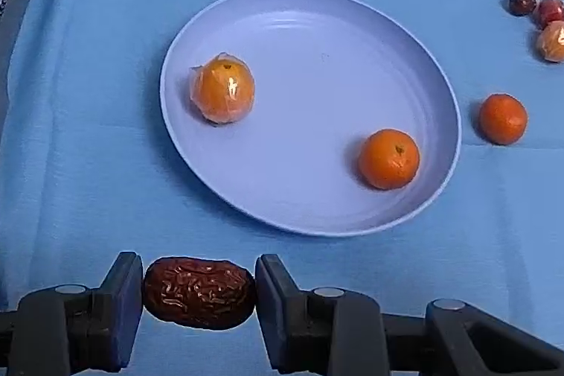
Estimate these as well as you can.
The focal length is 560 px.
the lilac plate at 339,73 measured width (cm) ... 19.9
distance from the lilac plate at 339,73 to the orange fruit at 389,160 (cm) ... 8.8
